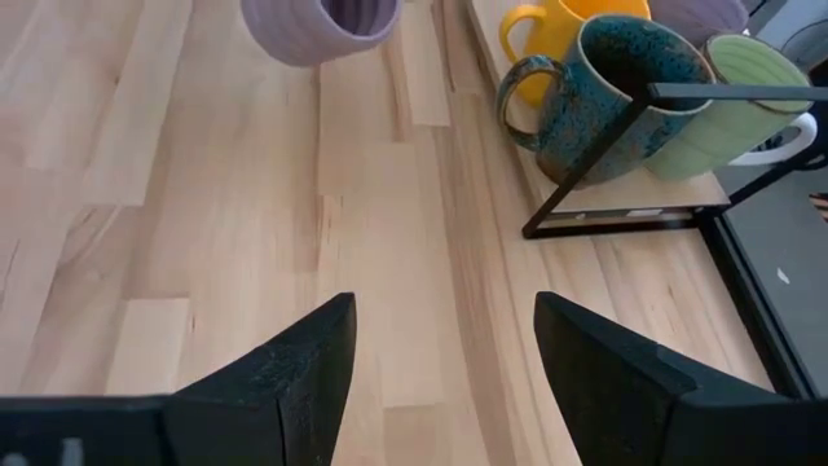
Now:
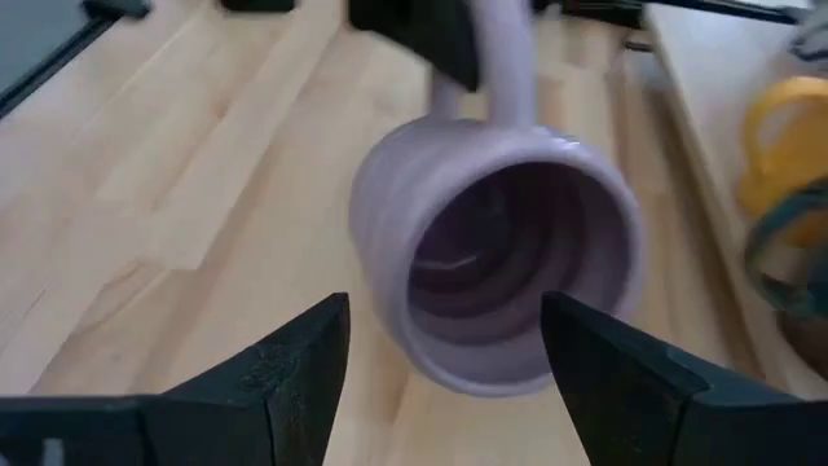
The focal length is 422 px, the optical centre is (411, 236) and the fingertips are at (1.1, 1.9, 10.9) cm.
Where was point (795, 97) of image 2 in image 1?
[523, 17]
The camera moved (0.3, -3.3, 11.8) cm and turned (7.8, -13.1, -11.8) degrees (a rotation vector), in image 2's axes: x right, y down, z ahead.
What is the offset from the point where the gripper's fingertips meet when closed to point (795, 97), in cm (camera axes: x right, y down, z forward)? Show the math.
Same point in image 1: (523, 17)
Lens distortion: small
Without the rotation = (523, 17) rotated by (-7.8, 13.1, 11.8) degrees = (665, 105)
Shift in x = 665 − 795 = -130 px
Pixels from centre = 665 − 411 = 254 px
Depth = (focal length × move right − pixels from centre × move ahead) / shift = (422 × 0.3 − 254 × 11.8) / (-130) = (126.6 − 2997.2) / (-130) = -2870.6 / (-130) = 22.1 cm
Right of the camera ≈ 20.4 cm
Down from the camera ≈ -7.3 cm
Offset = (right, down, depth) − fingertips = (20.4, -7.3, 22.1) − (1.1, 1.9, 10.9) = (19.3, -9.2, 11.2) cm
Would closing now pinch that exact spot? no
